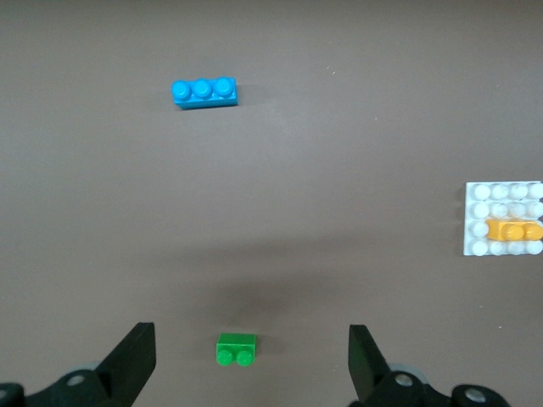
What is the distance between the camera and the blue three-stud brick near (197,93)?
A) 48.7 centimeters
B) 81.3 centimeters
A
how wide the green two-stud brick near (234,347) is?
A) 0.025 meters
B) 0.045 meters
B
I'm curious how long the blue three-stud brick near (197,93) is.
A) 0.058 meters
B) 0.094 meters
B
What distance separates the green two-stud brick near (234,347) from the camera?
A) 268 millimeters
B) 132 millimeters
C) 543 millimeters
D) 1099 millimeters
C
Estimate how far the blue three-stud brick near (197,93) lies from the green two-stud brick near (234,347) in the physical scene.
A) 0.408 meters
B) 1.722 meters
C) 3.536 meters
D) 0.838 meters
A
